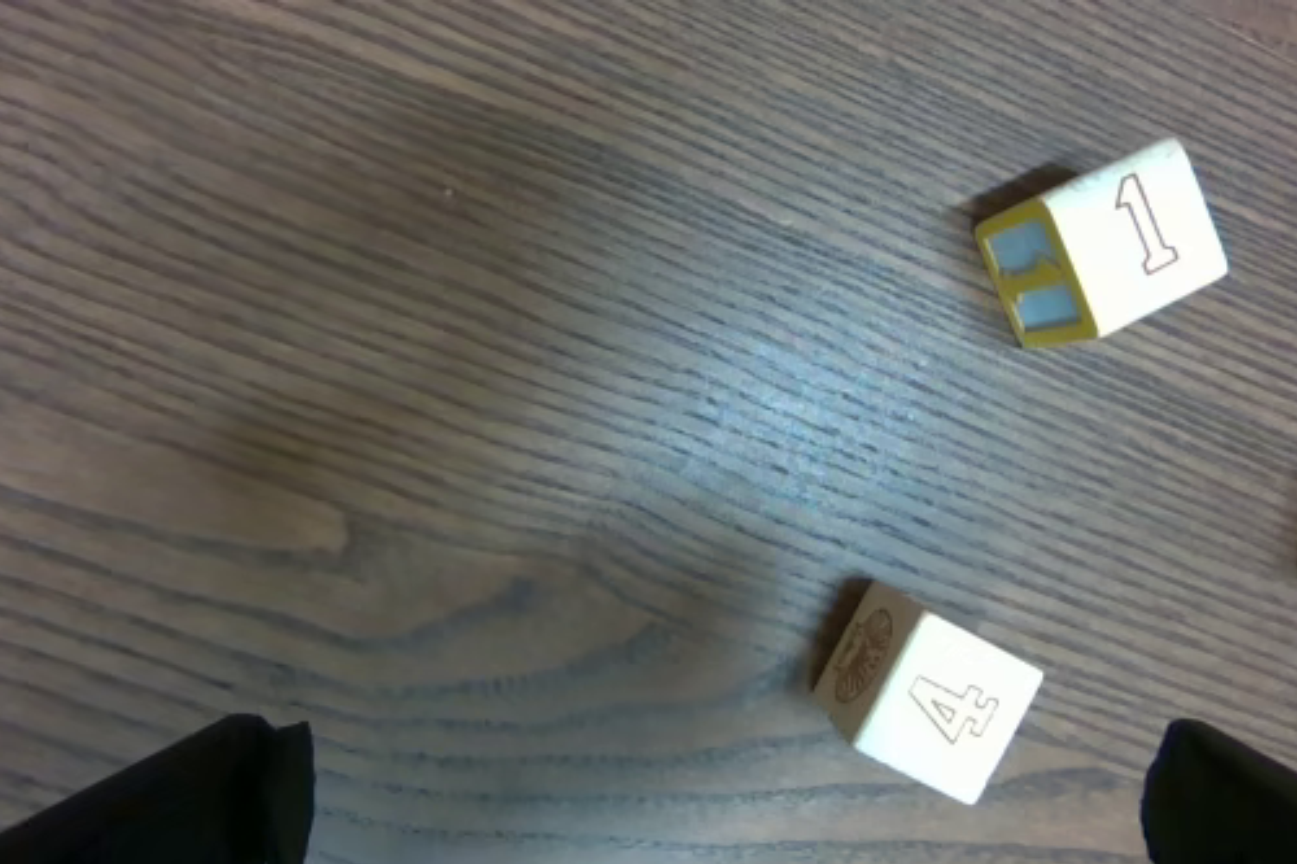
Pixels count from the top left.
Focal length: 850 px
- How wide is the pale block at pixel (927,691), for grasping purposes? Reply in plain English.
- 1.5 inches
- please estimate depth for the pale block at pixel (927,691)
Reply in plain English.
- Approximately 6.4 inches.
